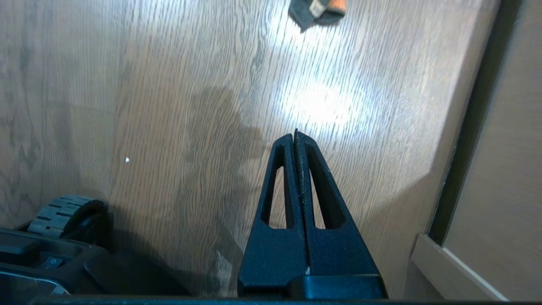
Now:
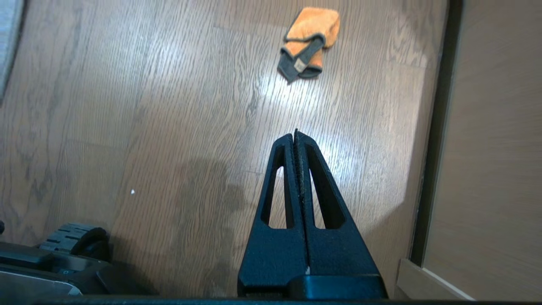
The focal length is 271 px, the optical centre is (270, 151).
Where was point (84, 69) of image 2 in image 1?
[54, 14]
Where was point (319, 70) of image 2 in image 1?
[341, 14]
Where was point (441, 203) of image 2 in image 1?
[475, 182]
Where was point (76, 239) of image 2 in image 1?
[68, 216]
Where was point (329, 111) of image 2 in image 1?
[350, 66]
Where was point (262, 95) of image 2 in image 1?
[270, 47]
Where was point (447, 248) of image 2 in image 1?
[477, 233]
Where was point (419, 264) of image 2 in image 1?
[439, 243]
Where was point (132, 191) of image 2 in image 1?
[126, 159]
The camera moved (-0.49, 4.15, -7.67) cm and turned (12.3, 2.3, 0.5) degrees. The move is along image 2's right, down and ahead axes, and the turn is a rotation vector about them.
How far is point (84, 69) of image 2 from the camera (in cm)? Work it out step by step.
Same point in image 1: (54, 14)
Lens distortion: small
Without the rotation = (54, 14) rotated by (-12.3, -2.3, -0.5) degrees = (53, 80)
Disparity in x = 53 - 84 = -31 px
Pixels from centre = 53 - 270 = -217 px
Depth = (focal length * move right - pixels from centre * move ahead) / disparity = (271 * (-0.49) - (-217) * (-7.67)) / (-31) = (-132.79 - 1664.39) / (-31) = -1797.18 / (-31) = 58.0 cm
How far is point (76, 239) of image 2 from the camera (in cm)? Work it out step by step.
Same point in image 1: (68, 216)
Lens distortion: small
Without the rotation = (68, 216) rotated by (-12.3, -2.3, -0.5) degrees = (34, 288)
Disparity in y = 288 - 239 = 49 px
Pixels from centre = 288 - 151 = 137 px
Depth = (focal length * move down - pixels from centre * move ahead) / disparity = (271 * 4.15 - 137 * (-7.67)) / 49 = (1124.65 - (-1050.79)) / 49 = 2175.44 / 49 = 44.4 cm
